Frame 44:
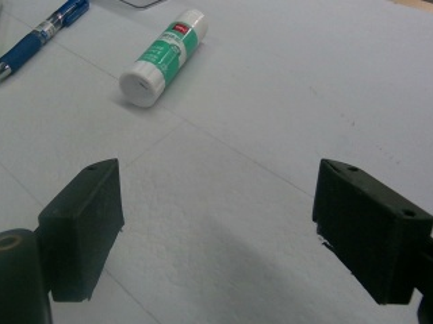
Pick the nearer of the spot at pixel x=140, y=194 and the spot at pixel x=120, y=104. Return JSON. {"estimate": "spot at pixel x=140, y=194"}
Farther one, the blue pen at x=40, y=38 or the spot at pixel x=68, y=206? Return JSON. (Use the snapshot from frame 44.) {"estimate": "blue pen at x=40, y=38"}
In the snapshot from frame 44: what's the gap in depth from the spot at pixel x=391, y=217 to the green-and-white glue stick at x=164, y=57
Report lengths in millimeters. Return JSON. {"estimate_mm": 112}
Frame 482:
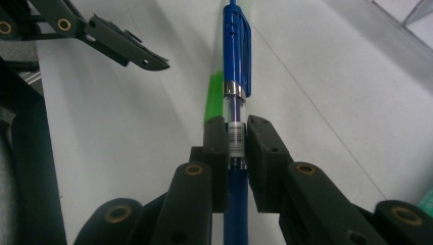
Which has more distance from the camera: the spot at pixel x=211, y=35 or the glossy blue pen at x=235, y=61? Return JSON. {"estimate": "spot at pixel x=211, y=35"}
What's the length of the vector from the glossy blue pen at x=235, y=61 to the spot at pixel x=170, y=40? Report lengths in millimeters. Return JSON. {"estimate_mm": 126}
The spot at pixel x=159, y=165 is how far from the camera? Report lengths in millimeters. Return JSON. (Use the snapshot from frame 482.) {"estimate_mm": 163}
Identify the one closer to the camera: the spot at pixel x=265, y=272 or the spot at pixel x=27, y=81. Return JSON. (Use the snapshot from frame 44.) {"estimate": "spot at pixel x=265, y=272"}
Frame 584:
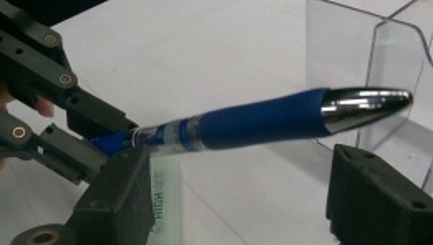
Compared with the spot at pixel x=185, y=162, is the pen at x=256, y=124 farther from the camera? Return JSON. {"estimate": false}
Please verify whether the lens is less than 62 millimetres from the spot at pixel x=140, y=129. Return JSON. {"estimate": false}
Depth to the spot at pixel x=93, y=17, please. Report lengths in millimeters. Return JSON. {"estimate_mm": 462}
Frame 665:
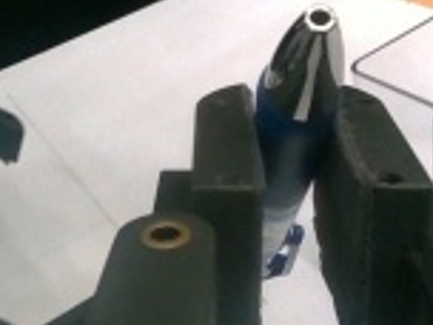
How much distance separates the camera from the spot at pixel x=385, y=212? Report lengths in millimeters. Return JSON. {"estimate_mm": 77}
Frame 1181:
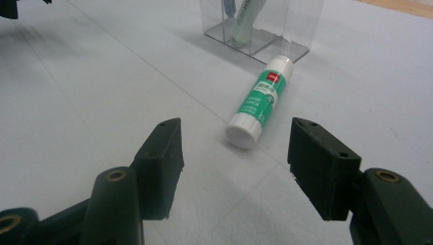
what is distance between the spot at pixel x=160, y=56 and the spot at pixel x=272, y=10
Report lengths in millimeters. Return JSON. {"estimate_mm": 137}
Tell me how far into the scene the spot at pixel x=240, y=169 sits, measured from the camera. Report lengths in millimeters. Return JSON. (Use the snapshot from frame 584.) {"estimate_mm": 240}
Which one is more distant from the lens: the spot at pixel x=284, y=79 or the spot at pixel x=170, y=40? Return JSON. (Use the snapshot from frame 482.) {"estimate": "spot at pixel x=170, y=40"}
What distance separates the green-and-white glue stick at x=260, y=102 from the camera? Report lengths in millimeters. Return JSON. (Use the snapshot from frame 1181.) {"estimate_mm": 171}
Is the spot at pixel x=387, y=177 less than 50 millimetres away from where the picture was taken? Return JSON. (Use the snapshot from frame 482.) {"estimate": false}
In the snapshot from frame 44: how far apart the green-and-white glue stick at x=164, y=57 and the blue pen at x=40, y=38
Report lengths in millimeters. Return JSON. {"estimate_mm": 108}
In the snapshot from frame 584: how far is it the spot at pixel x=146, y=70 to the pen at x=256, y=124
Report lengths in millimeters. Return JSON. {"estimate_mm": 278}
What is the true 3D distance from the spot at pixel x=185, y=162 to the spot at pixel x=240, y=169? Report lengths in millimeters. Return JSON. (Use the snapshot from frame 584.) {"estimate_mm": 40}
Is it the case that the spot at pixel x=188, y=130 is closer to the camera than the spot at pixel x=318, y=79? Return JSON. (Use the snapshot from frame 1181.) {"estimate": true}
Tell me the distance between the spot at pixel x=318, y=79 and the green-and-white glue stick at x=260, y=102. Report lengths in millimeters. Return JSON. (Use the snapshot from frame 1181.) {"estimate_mm": 89}
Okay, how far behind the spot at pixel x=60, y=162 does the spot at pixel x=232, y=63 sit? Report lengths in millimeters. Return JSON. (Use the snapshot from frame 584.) {"estimate_mm": 190}
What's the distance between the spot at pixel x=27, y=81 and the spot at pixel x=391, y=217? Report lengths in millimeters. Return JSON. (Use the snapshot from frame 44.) {"estimate_mm": 218}
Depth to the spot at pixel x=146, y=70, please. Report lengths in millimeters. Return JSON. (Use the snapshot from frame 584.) {"estimate_mm": 352}
